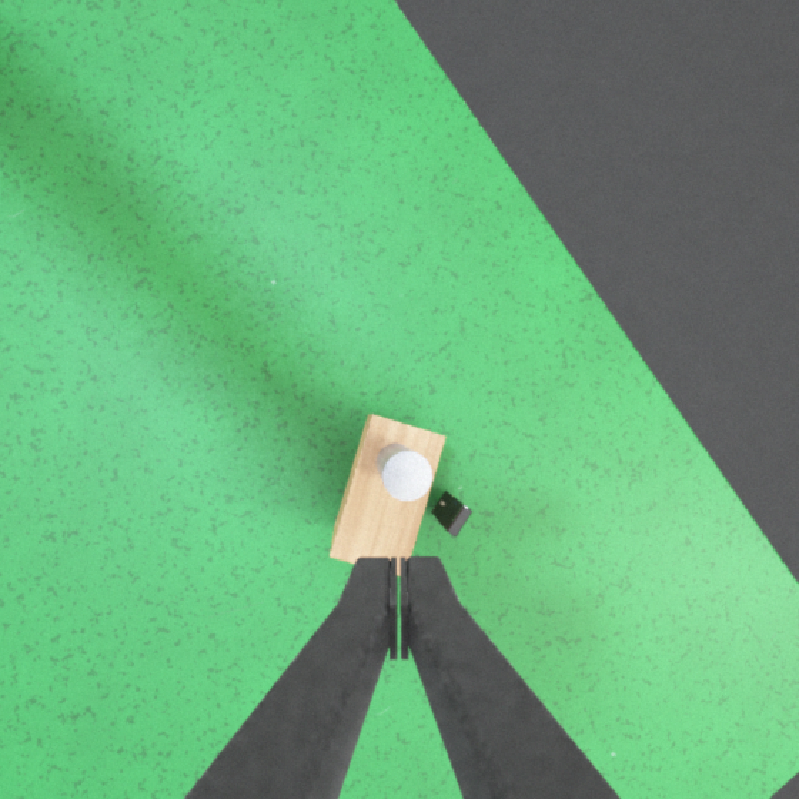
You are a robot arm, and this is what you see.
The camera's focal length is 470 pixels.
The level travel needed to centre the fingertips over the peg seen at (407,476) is 0.8 in.
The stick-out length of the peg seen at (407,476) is 2.0 in.
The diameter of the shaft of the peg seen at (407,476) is 0.8 in.
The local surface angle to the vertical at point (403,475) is 90 deg.
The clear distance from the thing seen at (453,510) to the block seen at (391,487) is 0.7 in.
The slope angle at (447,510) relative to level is 90 deg.
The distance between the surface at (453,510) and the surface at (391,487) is 3.4 in.
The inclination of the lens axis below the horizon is 84 deg.
